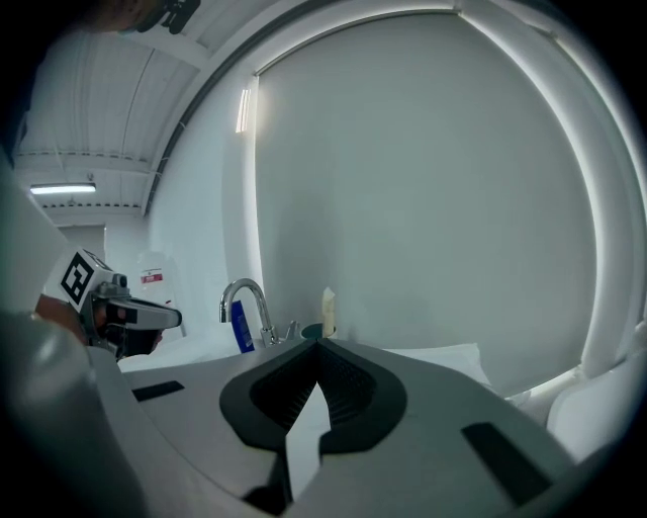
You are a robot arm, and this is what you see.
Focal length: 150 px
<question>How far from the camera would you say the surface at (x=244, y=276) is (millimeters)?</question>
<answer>Around 597 millimeters.</answer>
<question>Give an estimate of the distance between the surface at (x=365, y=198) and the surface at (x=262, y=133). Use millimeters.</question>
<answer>Around 683 millimeters.</answer>
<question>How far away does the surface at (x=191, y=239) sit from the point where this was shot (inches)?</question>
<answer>Around 27.3 inches.</answer>
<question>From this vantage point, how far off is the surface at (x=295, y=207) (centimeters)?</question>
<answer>Around 56.1 centimeters.</answer>
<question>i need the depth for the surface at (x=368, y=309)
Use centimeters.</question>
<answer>Around 46.0 centimeters.</answer>
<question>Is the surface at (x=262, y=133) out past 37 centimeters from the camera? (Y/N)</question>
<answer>Y.</answer>
